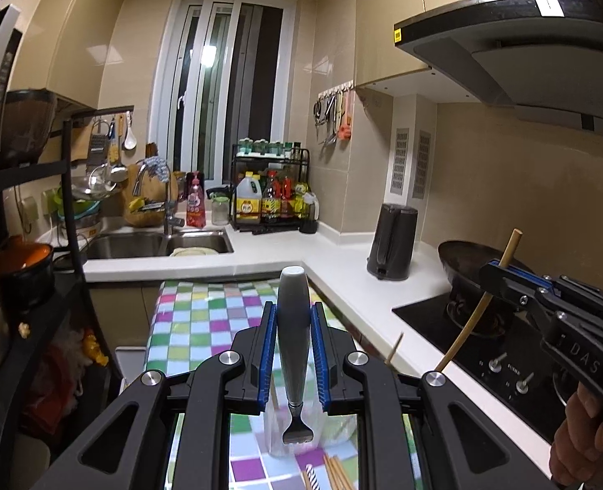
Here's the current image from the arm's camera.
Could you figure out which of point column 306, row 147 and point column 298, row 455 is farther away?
Point column 306, row 147.
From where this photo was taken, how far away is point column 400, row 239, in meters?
~0.776 metres.
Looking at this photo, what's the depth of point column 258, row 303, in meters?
~0.708 metres.
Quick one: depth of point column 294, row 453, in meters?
~0.303 metres.
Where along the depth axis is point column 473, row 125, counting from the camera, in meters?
~0.773 metres.
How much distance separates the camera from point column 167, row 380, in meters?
~0.064 metres.
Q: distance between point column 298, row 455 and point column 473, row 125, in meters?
~1.164 metres.
